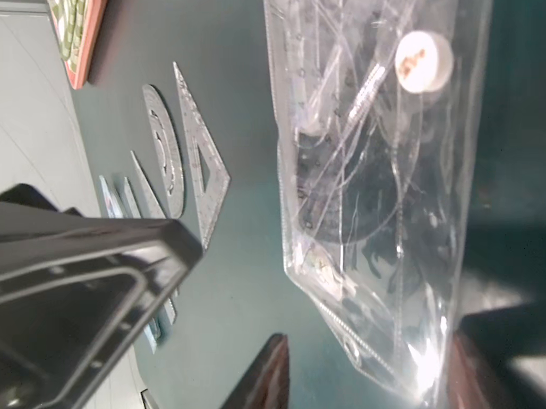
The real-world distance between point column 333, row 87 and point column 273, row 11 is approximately 0.040 meters.
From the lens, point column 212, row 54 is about 0.185 meters away.
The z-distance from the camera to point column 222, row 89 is 0.183 meters.
